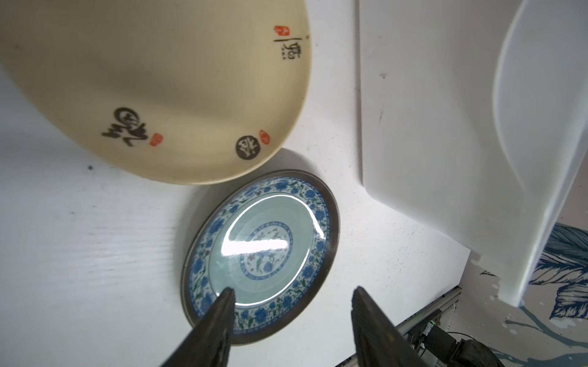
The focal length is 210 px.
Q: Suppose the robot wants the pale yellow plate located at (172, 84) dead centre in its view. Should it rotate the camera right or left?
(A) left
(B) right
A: (A) left
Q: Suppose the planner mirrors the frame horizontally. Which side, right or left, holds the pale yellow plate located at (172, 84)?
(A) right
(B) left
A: (A) right
